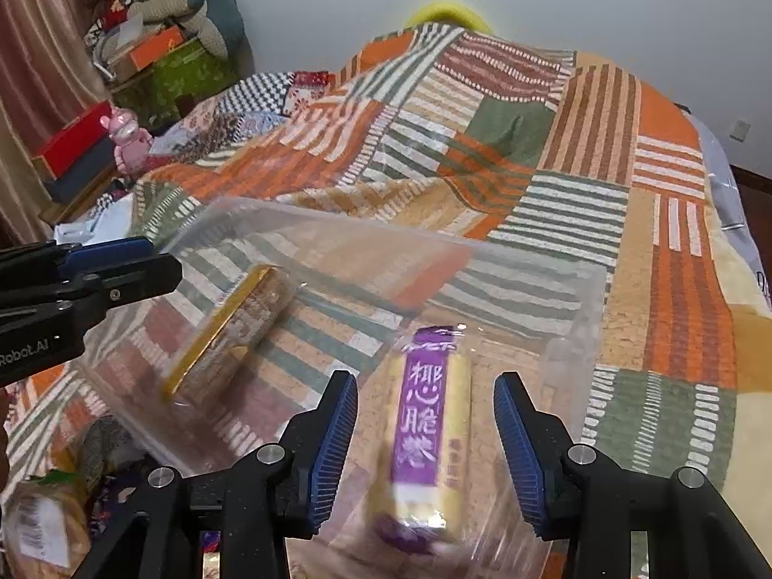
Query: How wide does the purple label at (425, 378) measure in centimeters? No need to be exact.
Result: Best guess: 2 centimetres.
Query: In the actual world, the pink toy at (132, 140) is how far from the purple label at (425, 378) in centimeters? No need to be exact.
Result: It comes to 105 centimetres.
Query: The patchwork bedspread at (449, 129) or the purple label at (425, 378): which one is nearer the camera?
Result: That's the purple label.
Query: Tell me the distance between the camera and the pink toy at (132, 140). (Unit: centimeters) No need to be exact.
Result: Close to 73 centimetres.
